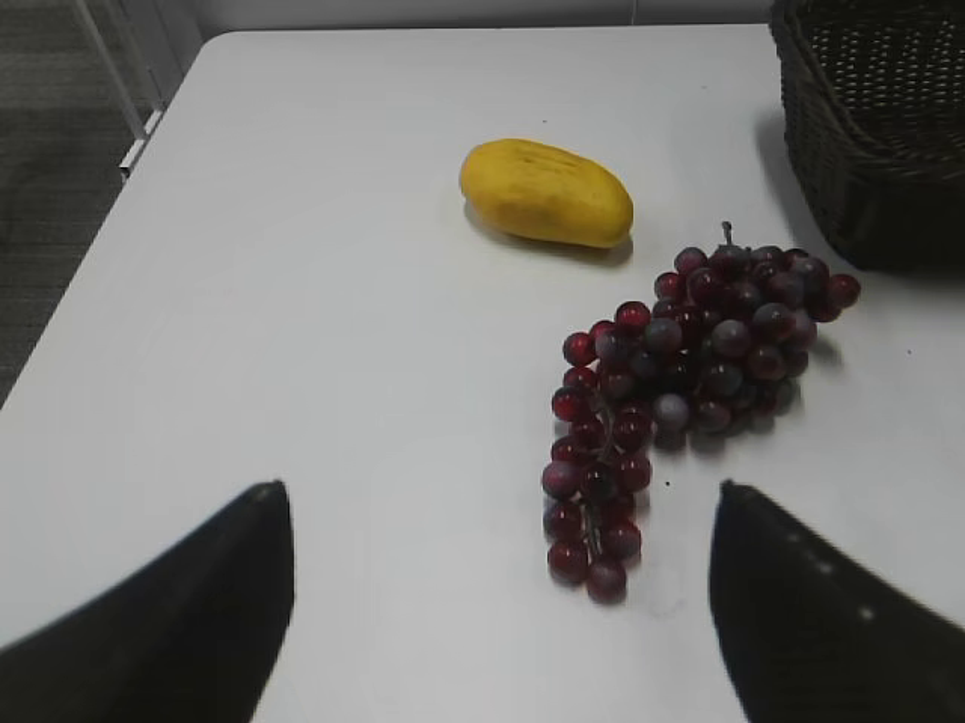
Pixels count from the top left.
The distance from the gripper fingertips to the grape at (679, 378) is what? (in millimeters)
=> 274
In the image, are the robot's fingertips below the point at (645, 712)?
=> no
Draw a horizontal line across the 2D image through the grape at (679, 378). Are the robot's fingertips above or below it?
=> below
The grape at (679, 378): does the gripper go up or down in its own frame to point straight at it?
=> down
